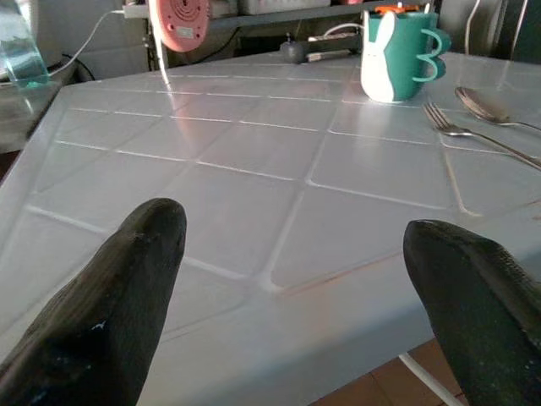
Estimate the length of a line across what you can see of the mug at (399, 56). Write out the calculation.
Actual size ≈ 8.6 cm
Endpoints: (362, 56), (438, 58)
Apparent size = √((438 − 362)² + (58 − 56)²) = 76 px
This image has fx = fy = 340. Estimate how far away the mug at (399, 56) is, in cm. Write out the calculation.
Distance = focal length × actual size ÷ apparent size = 340 × 8.6 ÷ 76 = 38.5 cm
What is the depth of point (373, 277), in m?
0.175
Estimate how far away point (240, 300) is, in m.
0.168
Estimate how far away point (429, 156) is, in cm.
28.7
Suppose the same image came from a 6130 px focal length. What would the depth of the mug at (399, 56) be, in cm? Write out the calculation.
Distance = focal length × actual size ÷ apparent size = 6130 × 8.6 ÷ 76 = 693.7 cm
